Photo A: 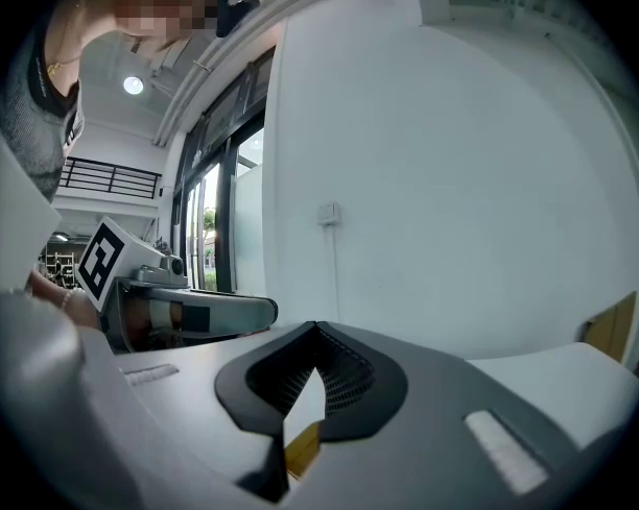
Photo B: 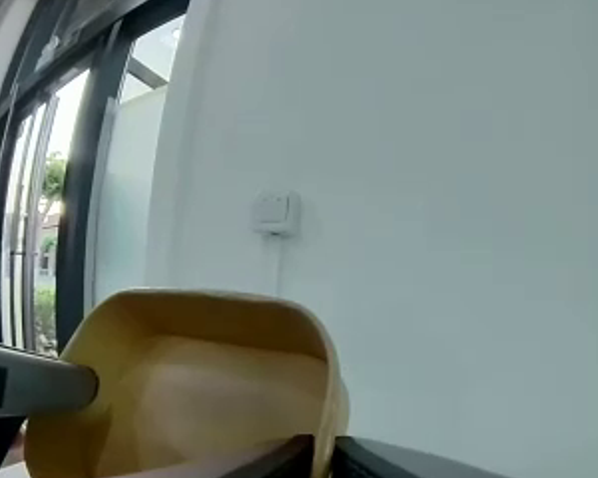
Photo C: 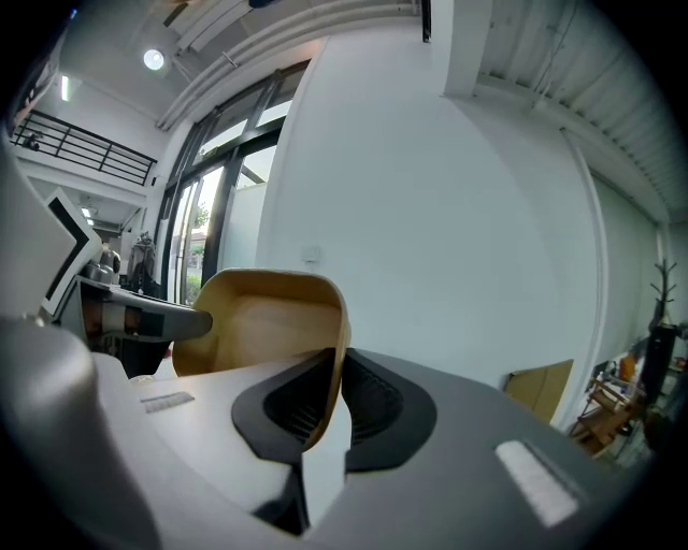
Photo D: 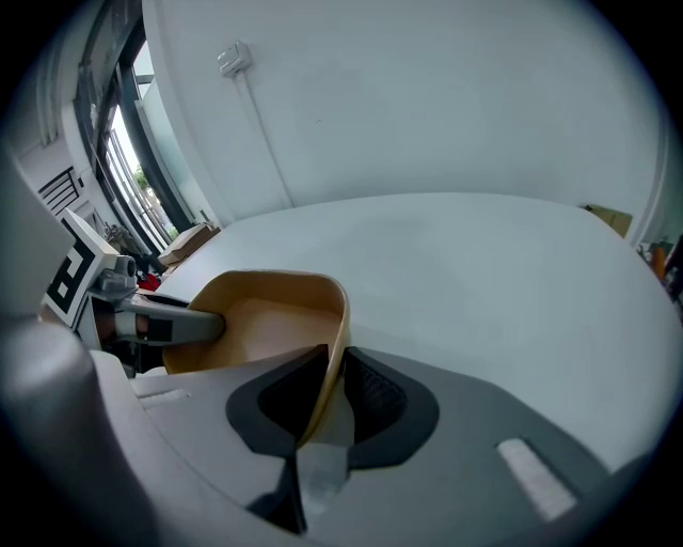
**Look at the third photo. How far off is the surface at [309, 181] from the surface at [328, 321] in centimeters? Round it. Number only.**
91

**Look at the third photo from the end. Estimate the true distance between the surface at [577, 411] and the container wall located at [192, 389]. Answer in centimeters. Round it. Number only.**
60

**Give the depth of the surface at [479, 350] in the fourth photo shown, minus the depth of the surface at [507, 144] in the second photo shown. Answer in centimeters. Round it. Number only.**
-36

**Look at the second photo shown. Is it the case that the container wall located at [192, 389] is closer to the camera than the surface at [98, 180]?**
yes

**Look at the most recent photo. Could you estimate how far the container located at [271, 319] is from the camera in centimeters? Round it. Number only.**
15

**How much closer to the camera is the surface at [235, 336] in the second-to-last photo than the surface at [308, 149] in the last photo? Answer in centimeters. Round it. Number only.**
21

